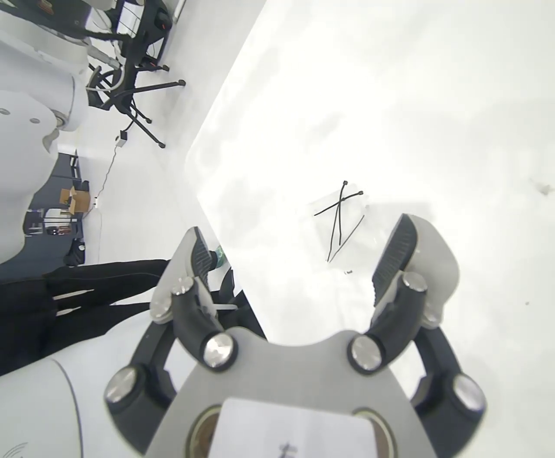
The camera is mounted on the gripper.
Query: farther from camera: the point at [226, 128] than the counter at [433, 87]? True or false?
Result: true
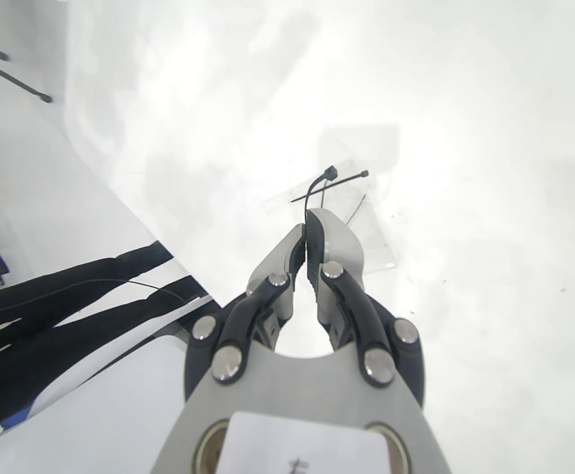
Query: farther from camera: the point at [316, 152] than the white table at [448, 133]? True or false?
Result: true
